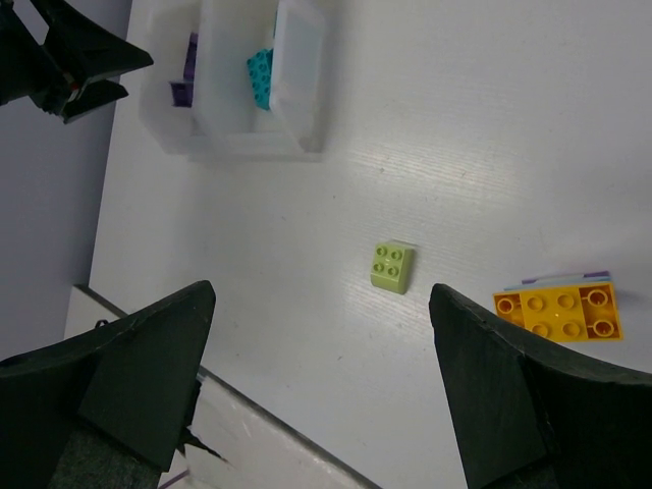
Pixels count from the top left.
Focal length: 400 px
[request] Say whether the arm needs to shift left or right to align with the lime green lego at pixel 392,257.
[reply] Right, judging by the image.
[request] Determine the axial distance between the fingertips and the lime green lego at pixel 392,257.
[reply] I'd say 15.6 cm.
